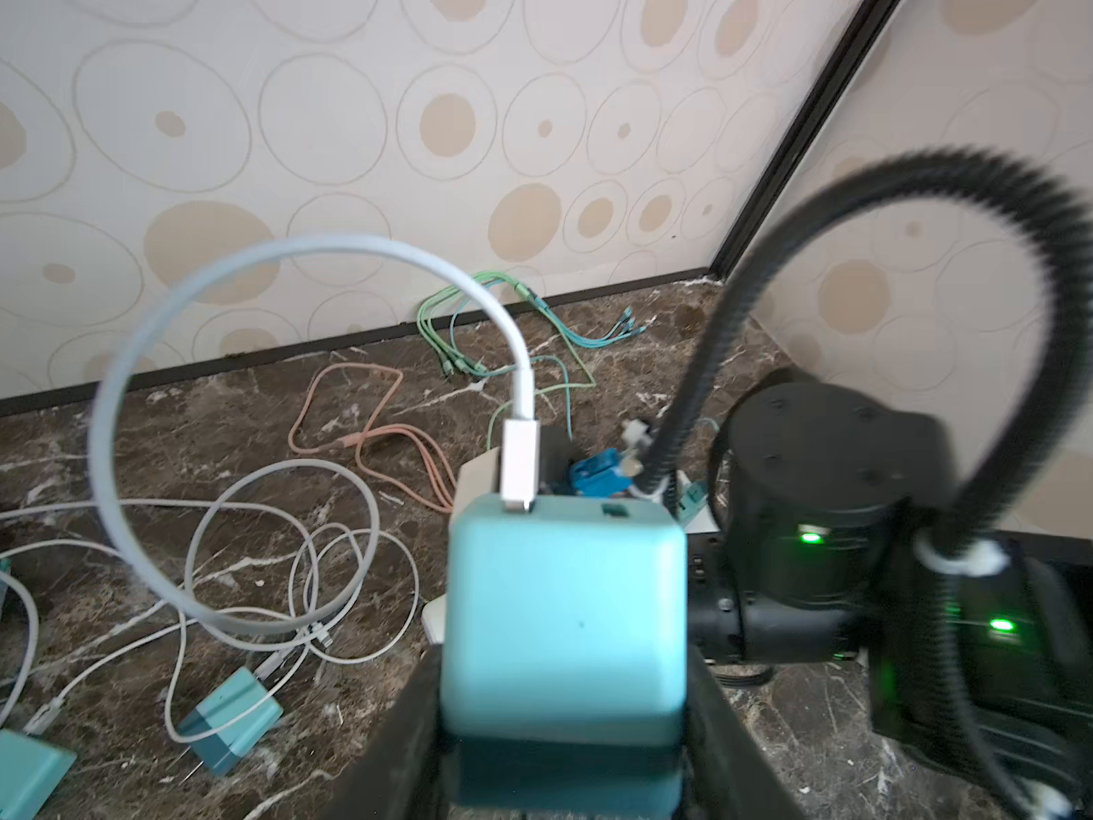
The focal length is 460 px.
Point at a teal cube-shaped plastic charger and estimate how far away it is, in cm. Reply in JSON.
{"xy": [565, 616], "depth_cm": 7.3}
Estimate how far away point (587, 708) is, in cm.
7.3
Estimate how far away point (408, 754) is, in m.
0.067
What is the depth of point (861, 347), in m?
0.707
